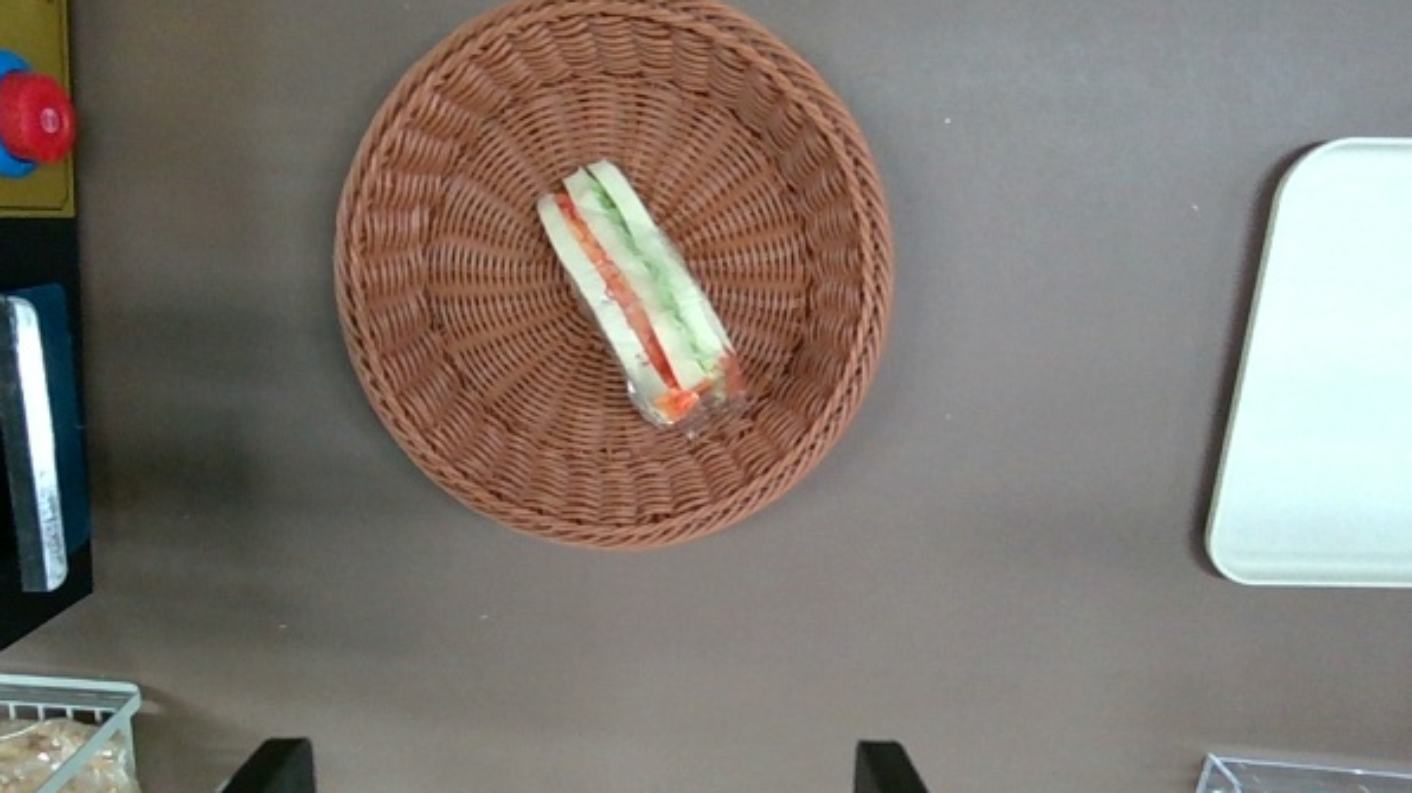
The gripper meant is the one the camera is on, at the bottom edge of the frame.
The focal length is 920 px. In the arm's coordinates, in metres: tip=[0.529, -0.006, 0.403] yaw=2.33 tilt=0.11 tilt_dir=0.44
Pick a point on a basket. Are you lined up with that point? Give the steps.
Basket: at (453, 273)
Where the gripper would land: (650, 416)
Error right in the image ≈ -0.115 m
Error up in the image ≈ 0.060 m
Image right, in the arm's axes = (cos(yaw), sin(yaw)) = (cos(2.33), sin(2.33)) = (-0.688, 0.725)
Image up, in the arm's axes = (-sin(yaw), cos(yaw)) = (-0.725, -0.688)
Move = error right · image right + error up · image up = -0.115 · (-0.688, 0.725) + 0.060 · (-0.725, -0.688) = (0.036, -0.125) m
Target = tip + move = (0.529, -0.006) + (0.036, -0.125) = (0.565, -0.131) m
Length of the move = √(0.036² + (-0.125)²) = 0.130 m
Lined up (within 0.02 m)? 0.130 ≥ 0.02, so no
